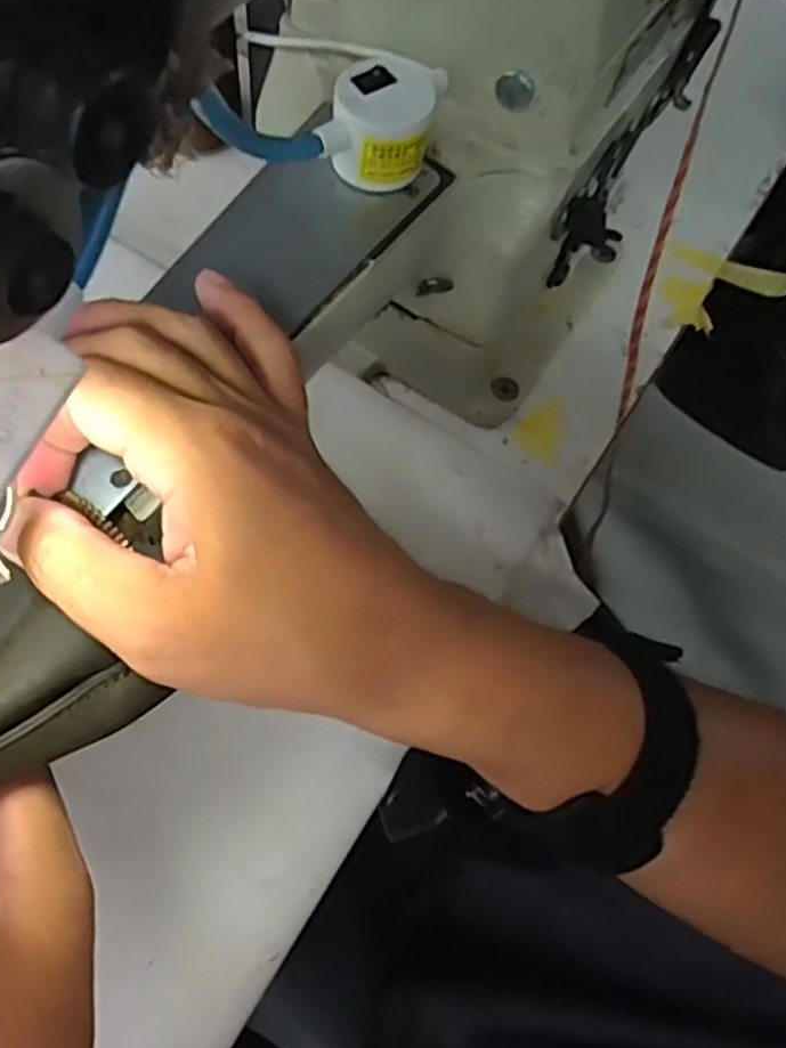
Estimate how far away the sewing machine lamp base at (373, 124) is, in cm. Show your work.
Edge pixels: (397, 55), (359, 191)
Physical span ≈ 5.3 cm
Apparent span = √((397 − 359)² + (191 − 55)²) = 141 px
Focal length ≈ 790 px
Distance = focal length × physical span / apparent span = 790 × 5.3 / 141 = 29.7 cm
